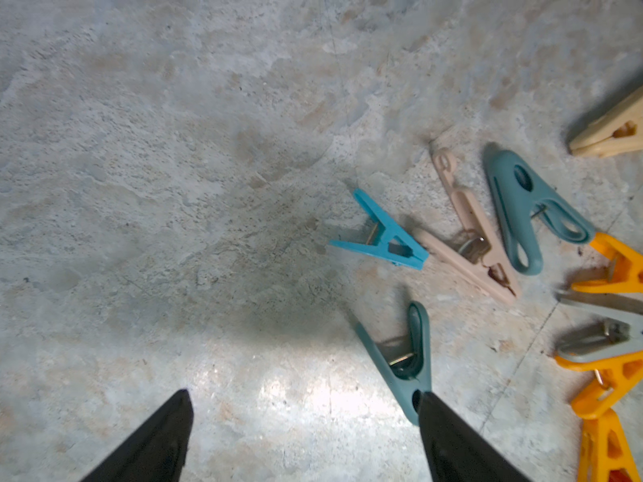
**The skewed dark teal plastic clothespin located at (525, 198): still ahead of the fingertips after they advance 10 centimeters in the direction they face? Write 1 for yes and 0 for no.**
0

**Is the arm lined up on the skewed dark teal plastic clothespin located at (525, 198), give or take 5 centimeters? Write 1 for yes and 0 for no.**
0

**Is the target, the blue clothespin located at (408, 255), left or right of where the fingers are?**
right

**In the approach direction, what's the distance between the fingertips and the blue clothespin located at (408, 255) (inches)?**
2.2 inches

